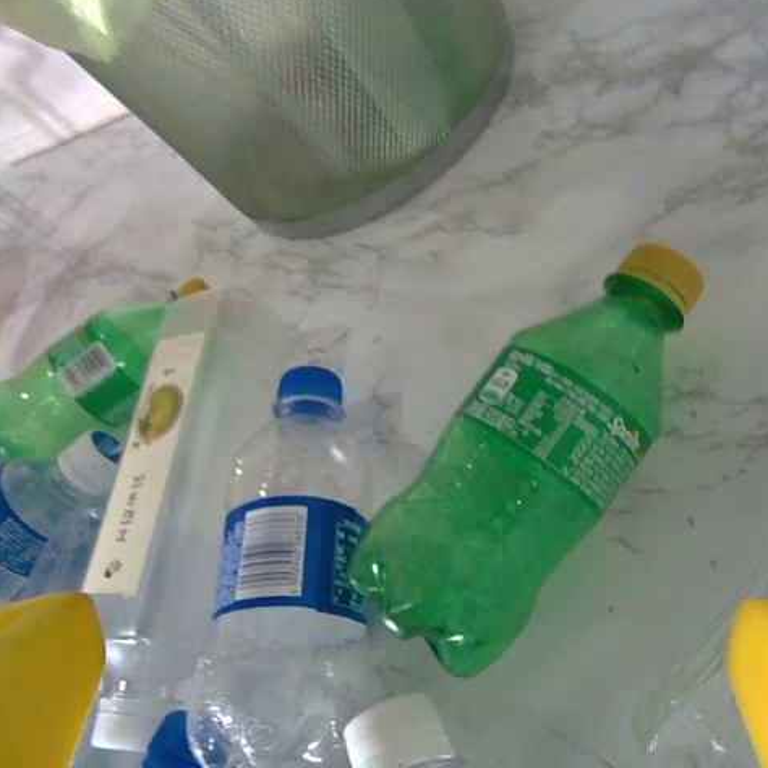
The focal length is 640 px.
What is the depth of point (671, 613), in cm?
20.8
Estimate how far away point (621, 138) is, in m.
0.314
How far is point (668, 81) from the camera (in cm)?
31.8
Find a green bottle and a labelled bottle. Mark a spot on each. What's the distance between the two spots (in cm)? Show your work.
Green bottle: at (529, 464), depth ≈ 19.4 cm
Labelled bottle: at (284, 678), depth ≈ 21.1 cm
Offset in the image plane ≈ 10.7 cm
Depth offset = 21.1 - 19.4 = 1.7 cm
Straight-line distance = √(offset in the image plane² + depth offset²) = √(10.7² + 1.7²) = 10.8 cm
